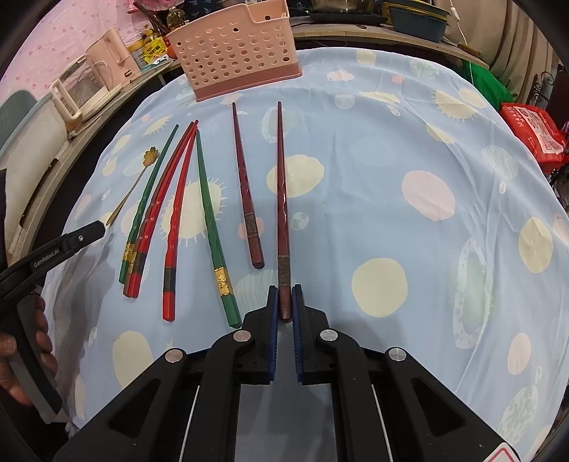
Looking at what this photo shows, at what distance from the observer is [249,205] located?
163mm

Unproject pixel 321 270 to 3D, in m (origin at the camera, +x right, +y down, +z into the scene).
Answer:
(0.021, 0.019, 0.131)

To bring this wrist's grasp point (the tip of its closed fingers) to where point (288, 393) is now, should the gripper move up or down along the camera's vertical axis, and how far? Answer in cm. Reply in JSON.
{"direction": "down", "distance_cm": 4.8}

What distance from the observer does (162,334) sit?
128 millimetres

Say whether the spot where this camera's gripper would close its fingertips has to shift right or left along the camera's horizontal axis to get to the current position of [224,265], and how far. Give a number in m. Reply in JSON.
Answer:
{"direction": "left", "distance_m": 0.043}

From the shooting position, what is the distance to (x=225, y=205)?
17.2 centimetres

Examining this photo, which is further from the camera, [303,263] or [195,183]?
[195,183]

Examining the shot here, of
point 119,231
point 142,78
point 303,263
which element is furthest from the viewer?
point 142,78

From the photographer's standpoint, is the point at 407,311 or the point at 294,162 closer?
the point at 407,311

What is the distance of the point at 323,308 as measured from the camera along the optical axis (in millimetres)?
121

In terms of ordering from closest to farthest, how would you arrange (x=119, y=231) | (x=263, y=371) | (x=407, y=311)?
(x=263, y=371), (x=407, y=311), (x=119, y=231)

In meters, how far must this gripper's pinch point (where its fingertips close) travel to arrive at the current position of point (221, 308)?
0.044

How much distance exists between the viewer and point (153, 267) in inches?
6.17

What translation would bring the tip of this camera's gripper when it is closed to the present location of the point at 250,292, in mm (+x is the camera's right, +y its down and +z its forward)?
(-23, -3, 5)

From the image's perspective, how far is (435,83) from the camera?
0.686 ft

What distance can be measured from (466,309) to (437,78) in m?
0.340

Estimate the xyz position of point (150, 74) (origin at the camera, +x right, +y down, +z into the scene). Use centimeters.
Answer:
(-40.4, -49.1, 42.5)

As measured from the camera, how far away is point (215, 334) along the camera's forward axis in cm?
12.4

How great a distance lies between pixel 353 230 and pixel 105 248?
0.247 m

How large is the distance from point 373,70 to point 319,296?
1.091 feet

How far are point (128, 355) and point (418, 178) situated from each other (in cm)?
26.6

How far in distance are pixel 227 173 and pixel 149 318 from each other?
0.139 m

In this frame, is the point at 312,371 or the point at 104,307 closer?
the point at 312,371

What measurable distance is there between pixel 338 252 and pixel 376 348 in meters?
0.063

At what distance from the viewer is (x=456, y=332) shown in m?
0.093

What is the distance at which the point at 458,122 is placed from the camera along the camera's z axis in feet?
0.550

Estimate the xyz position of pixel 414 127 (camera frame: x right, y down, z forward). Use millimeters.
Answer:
(123, -107, 165)
